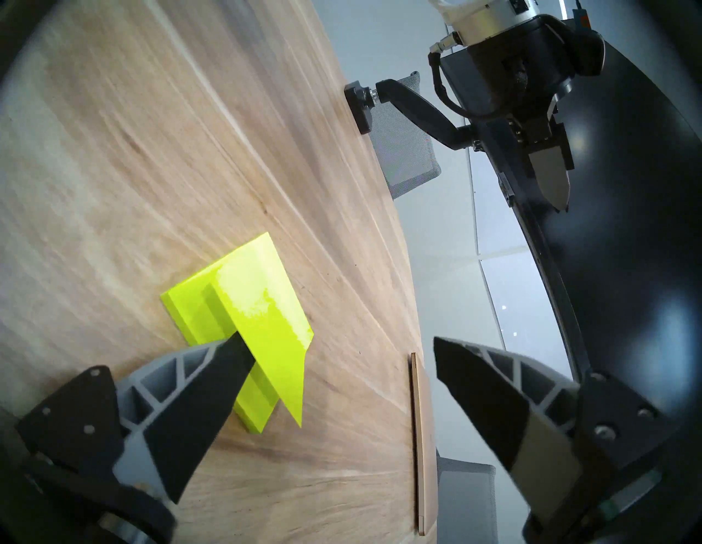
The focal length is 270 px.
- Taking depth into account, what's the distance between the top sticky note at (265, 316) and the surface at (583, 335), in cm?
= 30.9
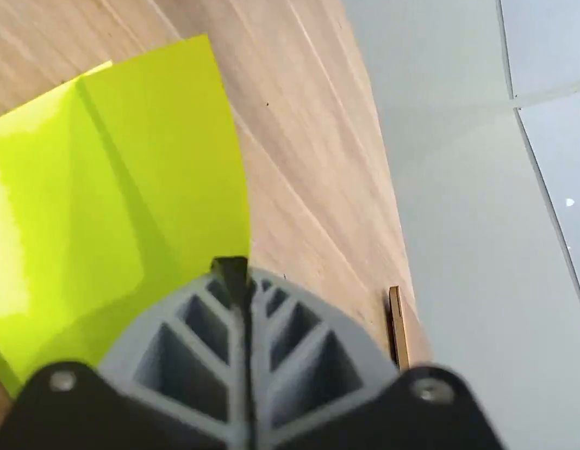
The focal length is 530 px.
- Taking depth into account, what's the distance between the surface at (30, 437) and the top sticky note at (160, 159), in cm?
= 7.7
